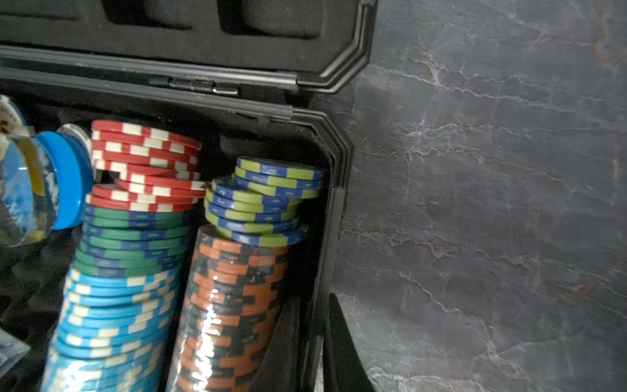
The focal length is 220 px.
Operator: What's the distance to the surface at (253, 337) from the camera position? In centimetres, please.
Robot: About 8.1cm.
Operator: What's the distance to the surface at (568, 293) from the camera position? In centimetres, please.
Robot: About 11.3cm.
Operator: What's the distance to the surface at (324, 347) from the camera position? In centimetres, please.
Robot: About 6.8cm.
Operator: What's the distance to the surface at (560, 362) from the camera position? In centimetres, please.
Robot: About 11.1cm.
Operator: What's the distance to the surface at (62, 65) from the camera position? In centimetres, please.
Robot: About 9.6cm.
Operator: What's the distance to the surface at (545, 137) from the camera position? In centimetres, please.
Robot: About 12.0cm.
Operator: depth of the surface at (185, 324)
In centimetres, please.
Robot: About 8.0cm.
